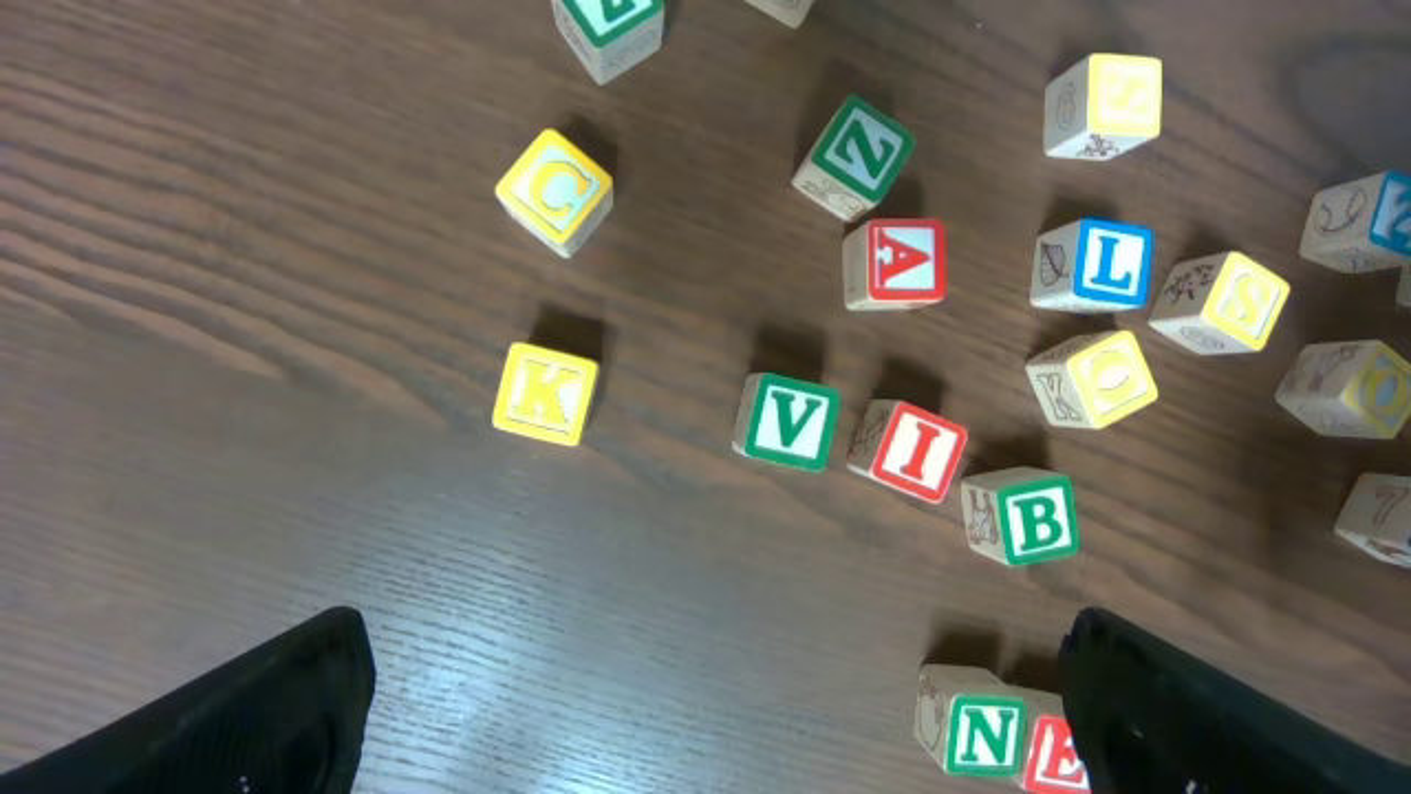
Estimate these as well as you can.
Camera-to-red-faced cube near (909, 444) range? In cm, please.
Answer: 25.8 cm.
Looking at the red-faced cube near (909, 444), how wide is it? In cm, please.
Answer: 3.9 cm.
